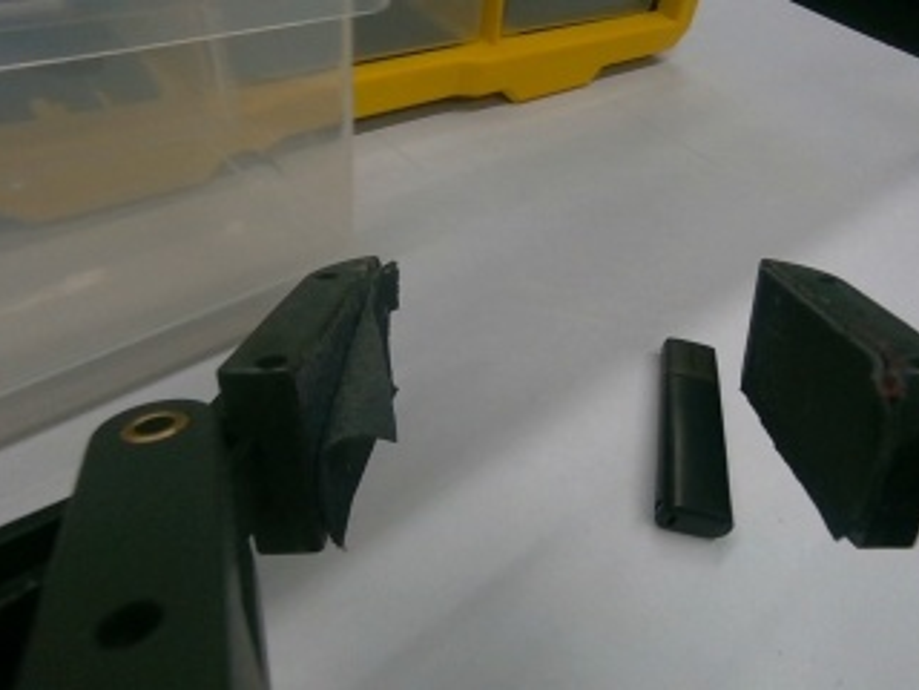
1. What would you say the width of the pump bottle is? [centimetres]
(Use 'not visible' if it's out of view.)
not visible
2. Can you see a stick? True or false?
True.
